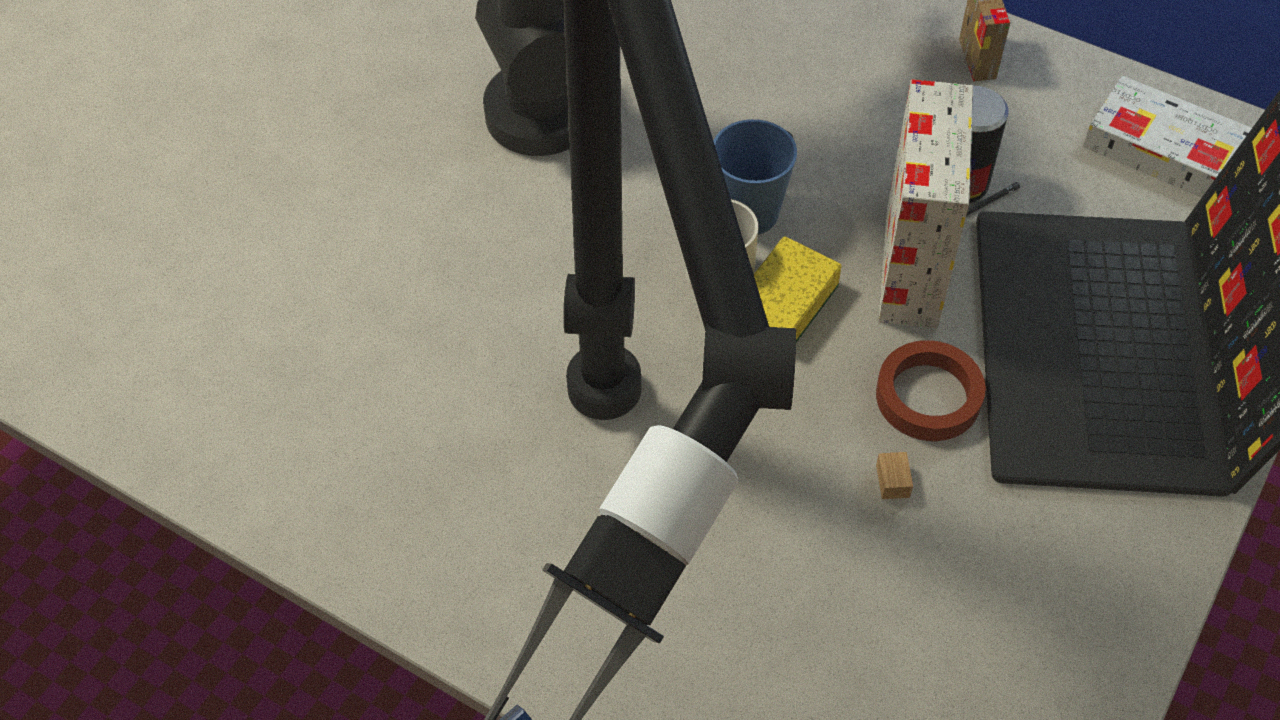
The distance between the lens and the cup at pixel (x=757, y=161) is 1.65 m.
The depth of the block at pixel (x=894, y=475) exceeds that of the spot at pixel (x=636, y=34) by 0.41 m.
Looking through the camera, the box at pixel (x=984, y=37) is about 1.73 m away.
